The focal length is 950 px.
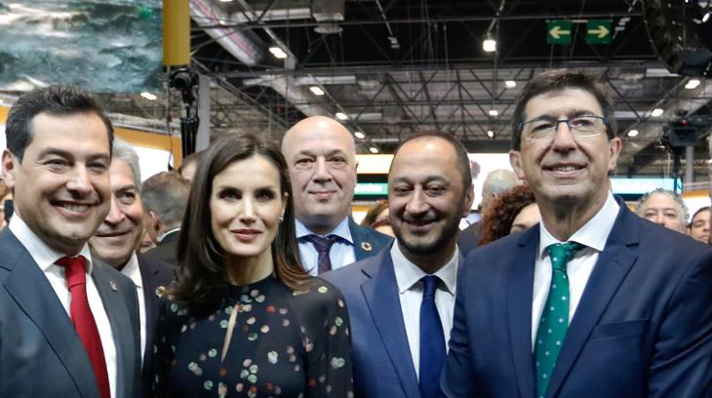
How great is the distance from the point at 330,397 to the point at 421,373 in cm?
45

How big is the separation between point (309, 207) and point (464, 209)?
2.80 ft

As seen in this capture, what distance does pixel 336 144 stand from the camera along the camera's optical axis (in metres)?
3.71

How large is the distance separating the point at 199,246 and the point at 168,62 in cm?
649

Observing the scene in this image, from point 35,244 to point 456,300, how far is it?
114cm

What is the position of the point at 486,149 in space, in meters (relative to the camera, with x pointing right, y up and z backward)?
(3.37, 1.28, -25.38)

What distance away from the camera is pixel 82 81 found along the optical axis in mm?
8497

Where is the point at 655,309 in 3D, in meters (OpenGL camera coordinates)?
(0.71, -0.26, -2.33)

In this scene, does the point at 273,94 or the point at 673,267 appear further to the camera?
the point at 273,94

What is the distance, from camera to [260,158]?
7.95 feet

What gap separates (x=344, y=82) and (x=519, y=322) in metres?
19.0

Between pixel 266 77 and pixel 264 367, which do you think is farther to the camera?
pixel 266 77

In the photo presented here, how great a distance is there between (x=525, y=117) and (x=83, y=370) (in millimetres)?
1323

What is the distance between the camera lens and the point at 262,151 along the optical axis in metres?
2.43

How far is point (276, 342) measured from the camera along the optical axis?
227 cm

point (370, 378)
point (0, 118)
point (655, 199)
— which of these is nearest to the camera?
point (370, 378)

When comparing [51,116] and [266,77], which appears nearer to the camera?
[51,116]

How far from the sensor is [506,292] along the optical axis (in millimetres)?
2506

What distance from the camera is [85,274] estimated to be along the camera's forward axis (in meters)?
2.20

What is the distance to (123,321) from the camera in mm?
2258

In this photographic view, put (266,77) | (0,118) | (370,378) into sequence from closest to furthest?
(370,378)
(0,118)
(266,77)

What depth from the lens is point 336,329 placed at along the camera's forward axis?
238cm

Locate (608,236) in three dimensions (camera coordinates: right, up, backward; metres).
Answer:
(0.63, -0.10, -2.47)
